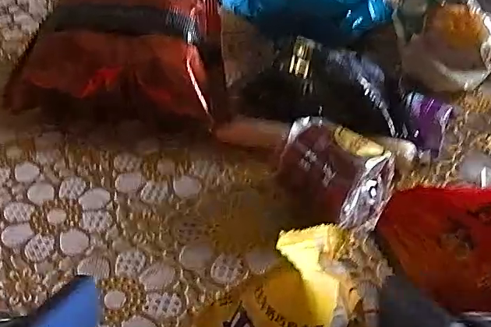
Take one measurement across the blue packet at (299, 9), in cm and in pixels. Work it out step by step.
Real size ~ 8.4 cm
Edge pixels: (222, 0), (389, 21)
Apparent size = sqrt((389 - 222)**2 + (21 - 0)**2) = 168 px
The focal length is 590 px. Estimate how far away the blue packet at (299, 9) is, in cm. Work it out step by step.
Distance from the camera = focal length * real size / apparent size = 590 * 8.4 / 168 = 29.5 cm
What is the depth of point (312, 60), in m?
0.23
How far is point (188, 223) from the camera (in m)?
0.20
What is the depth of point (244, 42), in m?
0.30
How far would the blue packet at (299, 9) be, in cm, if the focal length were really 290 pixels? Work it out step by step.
Distance from the camera = focal length * real size / apparent size = 290 * 8.4 / 168 = 14.5 cm
